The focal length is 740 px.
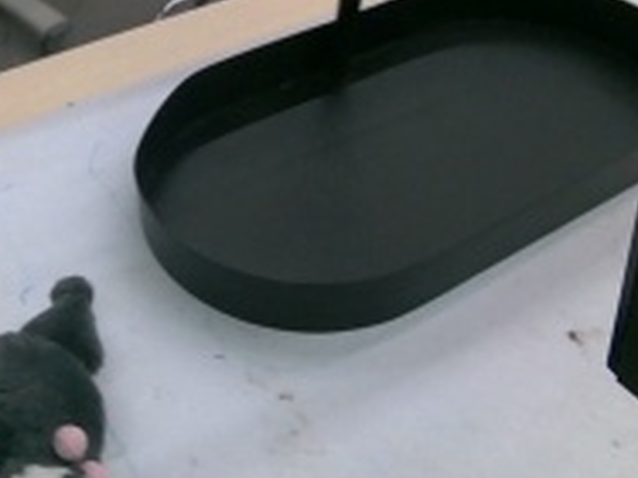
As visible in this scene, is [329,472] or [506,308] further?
[506,308]

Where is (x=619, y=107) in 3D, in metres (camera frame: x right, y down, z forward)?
(0.152, -0.069, 0.411)

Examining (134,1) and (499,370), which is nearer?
(499,370)

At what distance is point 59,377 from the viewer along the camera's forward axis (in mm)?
220

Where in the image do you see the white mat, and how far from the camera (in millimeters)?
[417, 442], 270 millimeters

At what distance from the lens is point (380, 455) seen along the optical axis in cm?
26.6

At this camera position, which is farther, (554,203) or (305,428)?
(554,203)

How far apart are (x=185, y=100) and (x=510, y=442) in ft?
0.681

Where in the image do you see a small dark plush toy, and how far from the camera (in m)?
(1, 431), 0.200 m

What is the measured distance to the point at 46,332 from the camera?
0.813 feet

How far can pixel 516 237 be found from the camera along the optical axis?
12.78 inches

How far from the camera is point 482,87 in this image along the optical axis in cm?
41.7

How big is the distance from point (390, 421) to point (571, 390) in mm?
68

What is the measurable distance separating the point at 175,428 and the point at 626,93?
0.987 ft

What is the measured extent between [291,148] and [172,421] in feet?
0.517

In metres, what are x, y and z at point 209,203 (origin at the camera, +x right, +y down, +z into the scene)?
(-0.051, -0.017, 0.340)

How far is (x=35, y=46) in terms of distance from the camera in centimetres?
156.5

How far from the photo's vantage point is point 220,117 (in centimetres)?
38.2

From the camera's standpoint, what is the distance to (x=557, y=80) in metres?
0.426
